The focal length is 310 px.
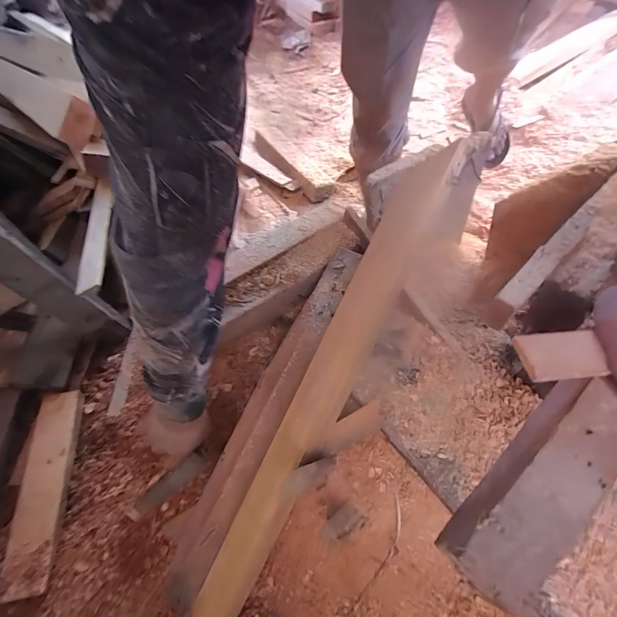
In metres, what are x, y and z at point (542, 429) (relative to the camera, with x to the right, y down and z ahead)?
(0.183, 0.094, 0.232)

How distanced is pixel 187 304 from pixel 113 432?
0.564 metres

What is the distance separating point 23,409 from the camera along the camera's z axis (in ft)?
2.215

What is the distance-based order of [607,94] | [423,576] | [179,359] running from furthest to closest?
[607,94] → [423,576] → [179,359]

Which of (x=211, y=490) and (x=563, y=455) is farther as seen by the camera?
(x=211, y=490)

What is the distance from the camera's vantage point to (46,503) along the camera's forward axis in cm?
58.5

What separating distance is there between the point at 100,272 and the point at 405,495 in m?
0.594

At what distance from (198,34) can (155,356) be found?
0.938 ft

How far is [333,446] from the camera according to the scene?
1.474 ft

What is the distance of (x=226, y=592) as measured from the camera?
1.413ft

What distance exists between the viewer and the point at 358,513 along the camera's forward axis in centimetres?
43.1

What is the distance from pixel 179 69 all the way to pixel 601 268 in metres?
0.470

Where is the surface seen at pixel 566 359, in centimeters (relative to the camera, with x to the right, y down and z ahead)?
(19.4, 3.9, 22.5)

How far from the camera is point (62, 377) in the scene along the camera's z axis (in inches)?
28.00

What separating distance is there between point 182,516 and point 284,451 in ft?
1.060

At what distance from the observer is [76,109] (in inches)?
25.43

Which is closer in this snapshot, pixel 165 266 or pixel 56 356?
pixel 165 266

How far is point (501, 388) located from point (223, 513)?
0.465 metres

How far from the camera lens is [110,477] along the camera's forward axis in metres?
0.646

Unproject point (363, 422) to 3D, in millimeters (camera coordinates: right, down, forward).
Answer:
(81, 165, 442)

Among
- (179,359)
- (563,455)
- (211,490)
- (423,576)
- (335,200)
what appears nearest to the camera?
(563,455)

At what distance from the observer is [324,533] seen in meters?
0.418
